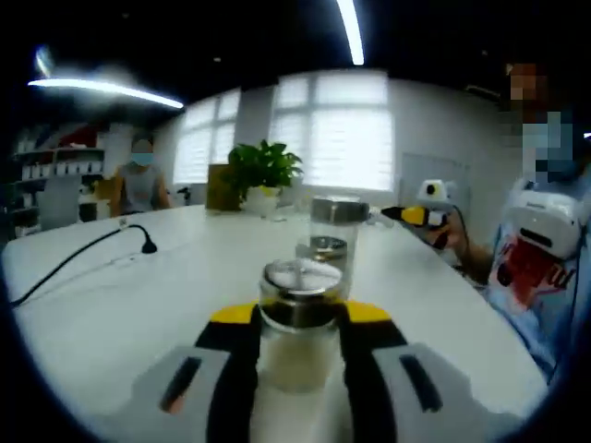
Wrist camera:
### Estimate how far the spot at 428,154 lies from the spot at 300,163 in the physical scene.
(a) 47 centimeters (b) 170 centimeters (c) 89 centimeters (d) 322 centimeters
b

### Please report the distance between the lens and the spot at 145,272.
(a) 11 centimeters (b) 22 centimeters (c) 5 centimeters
b

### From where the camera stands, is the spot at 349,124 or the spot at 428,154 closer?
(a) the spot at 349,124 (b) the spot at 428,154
b

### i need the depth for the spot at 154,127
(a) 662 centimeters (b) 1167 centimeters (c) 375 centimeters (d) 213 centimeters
c

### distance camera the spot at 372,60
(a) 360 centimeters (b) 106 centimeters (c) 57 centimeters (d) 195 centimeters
d

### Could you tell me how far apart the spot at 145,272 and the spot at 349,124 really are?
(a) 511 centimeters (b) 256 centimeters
b

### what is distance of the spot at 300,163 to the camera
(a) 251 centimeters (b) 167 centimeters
a

